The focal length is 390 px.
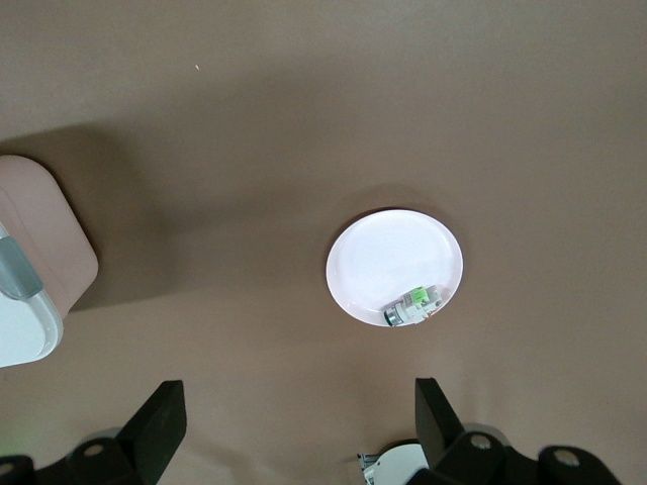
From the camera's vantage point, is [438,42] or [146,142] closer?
[438,42]

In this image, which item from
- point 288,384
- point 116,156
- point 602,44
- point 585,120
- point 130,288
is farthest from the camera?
point 288,384

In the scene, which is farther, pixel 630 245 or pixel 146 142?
pixel 630 245

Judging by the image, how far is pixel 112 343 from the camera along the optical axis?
2.074ft

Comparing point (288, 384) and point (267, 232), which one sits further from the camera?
point (288, 384)

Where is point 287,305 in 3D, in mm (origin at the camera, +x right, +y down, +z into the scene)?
(-57, 92, 585)

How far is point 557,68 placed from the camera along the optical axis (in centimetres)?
42.7

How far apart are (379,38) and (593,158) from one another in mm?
296

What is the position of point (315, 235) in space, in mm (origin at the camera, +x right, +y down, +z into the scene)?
(-13, -11, 531)

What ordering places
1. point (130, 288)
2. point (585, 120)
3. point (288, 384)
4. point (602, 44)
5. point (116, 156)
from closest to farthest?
point (602, 44), point (585, 120), point (116, 156), point (130, 288), point (288, 384)

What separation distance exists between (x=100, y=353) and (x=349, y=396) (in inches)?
16.60

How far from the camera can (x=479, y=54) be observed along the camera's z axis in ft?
1.389

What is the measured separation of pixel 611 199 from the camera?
49.3 centimetres

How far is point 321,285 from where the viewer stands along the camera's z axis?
0.567m

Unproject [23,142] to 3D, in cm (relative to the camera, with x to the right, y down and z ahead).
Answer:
(-37.8, -12.7, 48.5)

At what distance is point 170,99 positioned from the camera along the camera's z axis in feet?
1.497

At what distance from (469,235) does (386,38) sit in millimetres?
267

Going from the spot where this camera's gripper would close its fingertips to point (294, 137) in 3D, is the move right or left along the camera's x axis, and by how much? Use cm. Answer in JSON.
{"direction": "left", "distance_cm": 2.7}

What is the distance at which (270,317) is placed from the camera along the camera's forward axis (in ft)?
1.955

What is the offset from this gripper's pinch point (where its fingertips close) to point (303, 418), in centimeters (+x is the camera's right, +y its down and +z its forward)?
(-2.8, 25.3, 53.3)

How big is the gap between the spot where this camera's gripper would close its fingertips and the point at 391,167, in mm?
368

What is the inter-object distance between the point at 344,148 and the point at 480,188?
0.180 m

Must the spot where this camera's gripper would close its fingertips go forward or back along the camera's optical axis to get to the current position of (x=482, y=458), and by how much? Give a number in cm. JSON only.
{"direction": "back", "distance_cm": 6.6}

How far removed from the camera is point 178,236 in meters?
0.539

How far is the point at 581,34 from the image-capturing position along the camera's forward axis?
411mm

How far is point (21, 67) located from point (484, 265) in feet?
2.045

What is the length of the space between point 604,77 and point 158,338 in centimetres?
69.6
